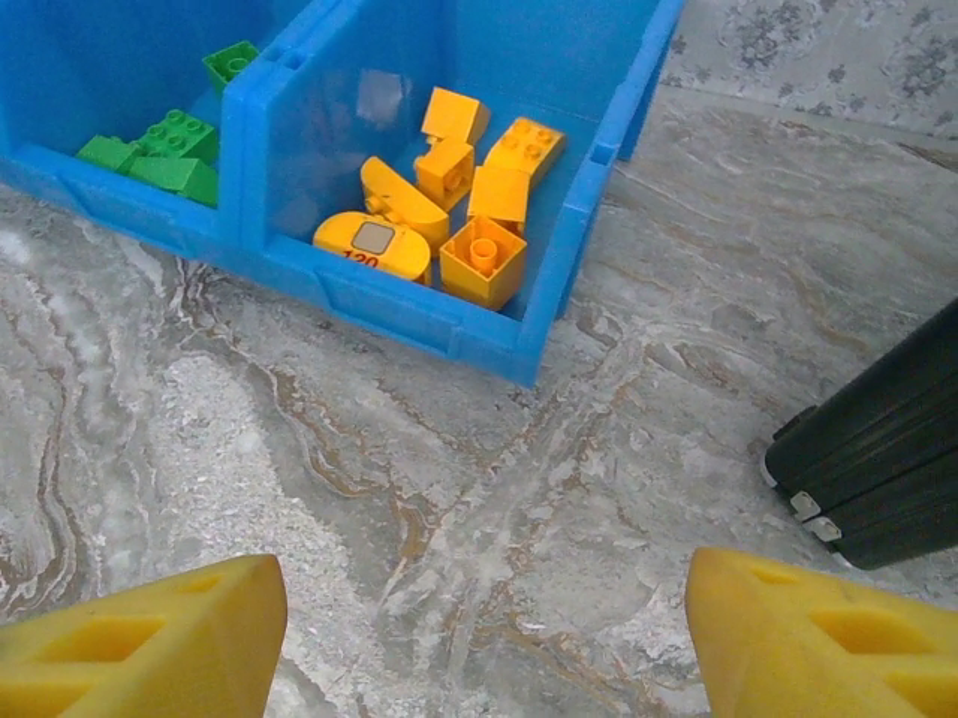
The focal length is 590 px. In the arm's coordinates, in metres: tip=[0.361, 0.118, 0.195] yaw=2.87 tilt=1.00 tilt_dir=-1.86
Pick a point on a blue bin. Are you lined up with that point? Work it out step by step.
Blue bin: at (334, 93)
Where the gripper would land if lowered straight down: (476, 667)
Offset right in the image: about -0.069 m
Offset up in the image: about 0.243 m
Image right, in the arm's axes = (cos(yaw), sin(yaw)) = (cos(2.87), sin(2.87)) = (-0.963, 0.268)
Image up, in the arm's axes = (-sin(yaw), cos(yaw)) = (-0.268, -0.963)
Move = offset right * image right + offset up * image up = -0.069 * (-0.963, 0.268) + 0.243 * (-0.268, -0.963) = (0.001, -0.253) m
Target = tip + move = (0.361, 0.118) + (0.001, -0.253) = (0.362, -0.135) m
Distance to move = sqrt(0.001^2 + (-0.253)^2) = 0.253 m
Lined up (within 0.02 m)? 0.253 >= 0.02, so no
